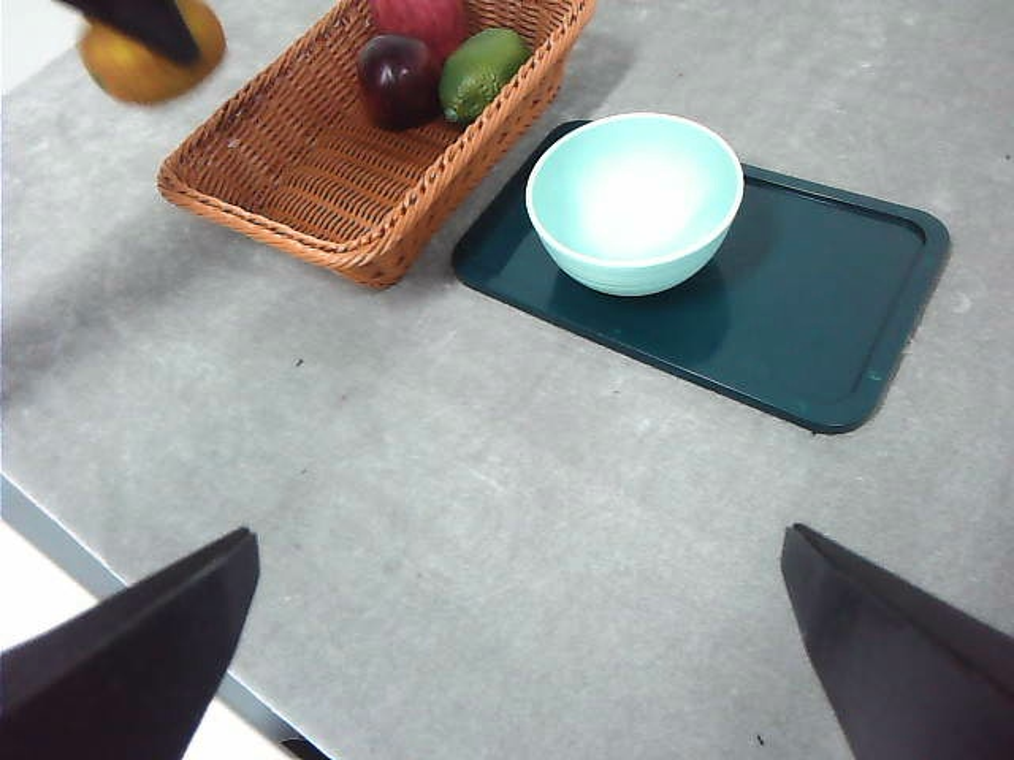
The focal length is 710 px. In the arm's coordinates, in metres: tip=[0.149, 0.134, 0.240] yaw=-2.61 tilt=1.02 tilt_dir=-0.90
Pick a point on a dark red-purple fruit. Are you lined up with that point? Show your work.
Dark red-purple fruit: pixel (396, 81)
Going straight down, the gripper lands at: (632, 757)
Gap right in the picture ≈ -0.118 m
Gap up in the picture ≈ 0.406 m
Picture right, in the arm's axes = (cos(yaw), sin(yaw)) = (cos(-2.61), sin(-2.61)) = (-0.862, -0.507)
Picture up, in the arm's axes = (-sin(yaw), cos(yaw)) = (0.507, -0.862)
Move = gap right · picture right + gap up · picture up = -0.118 · (-0.862, -0.507) + 0.406 · (0.507, -0.862) = (0.308, -0.290) m
New position = tip + move = (0.149, 0.134) + (0.308, -0.290) = (0.457, -0.156) m
Length of the move = √(0.308² + (-0.290)²) = 0.423 m
Lined up (within 0.02 m)? 0.423 ≥ 0.02, so no
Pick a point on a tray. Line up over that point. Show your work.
Tray: pixel (824, 301)
Going straight down, the gripper lands at: (632, 757)
Gap right in the picture ≈ 0.128 m
Gap up in the picture ≈ 0.225 m
Picture right, in the arm's axes = (cos(yaw), sin(yaw)) = (cos(-2.61), sin(-2.61)) = (-0.862, -0.507)
Picture up, in the arm's axes = (-sin(yaw), cos(yaw)) = (0.507, -0.862)
Move = gap right · picture right + gap up · picture up = 0.128 · (-0.862, -0.507) + 0.225 · (0.507, -0.862) = (0.004, -0.259) m
New position = tip + move = (0.149, 0.134) + (0.004, -0.259) = (0.153, -0.125) m
Length of the move = √(0.004² + (-0.259)²) = 0.259 m
Lined up already (within 0.02 m)? 0.259 ≥ 0.02, so no
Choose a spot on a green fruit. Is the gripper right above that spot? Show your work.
Green fruit: pixel (480, 72)
Going straight down, the gripper lands at: (632, 757)
Gap right in the picture ≈ -0.059 m
Gap up in the picture ≈ 0.403 m
Picture right, in the arm's axes = (cos(yaw), sin(yaw)) = (cos(-2.61), sin(-2.61)) = (-0.862, -0.507)
Picture up, in the arm's axes = (-sin(yaw), cos(yaw)) = (0.507, -0.862)
Move = gap right · picture right + gap up · picture up = -0.059 · (-0.862, -0.507) + 0.403 · (0.507, -0.862) = (0.255, -0.317) m
New position = tip + move = (0.149, 0.134) + (0.255, -0.317) = (0.404, -0.183) m
Length of the move = √(0.255² + (-0.317)²) = 0.407 m
Lined up (within 0.02 m)? 0.407 ≥ 0.02, so no
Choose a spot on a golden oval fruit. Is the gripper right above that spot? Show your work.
Golden oval fruit: pixel (143, 54)
Going straight down, the gripper lands at: (632, 757)
Gap right in the picture ≈ -0.168 m
Gap up in the picture ≈ 0.243 m
Picture right, in the arm's axes = (cos(yaw), sin(yaw)) = (cos(-2.61), sin(-2.61)) = (-0.862, -0.507)
Picture up, in the arm's axes = (-sin(yaw), cos(yaw)) = (0.507, -0.862)
Move = gap right · picture right + gap up · picture up = -0.168 · (-0.862, -0.507) + 0.243 · (0.507, -0.862) = (0.268, -0.124) m
New position = tip + move = (0.149, 0.134) + (0.268, -0.124) = (0.417, 0.010) m
Length of the move = √(0.268² + (-0.124)²) = 0.295 m
Lined up (within 0.02 m)? 0.295 ≥ 0.02, so no
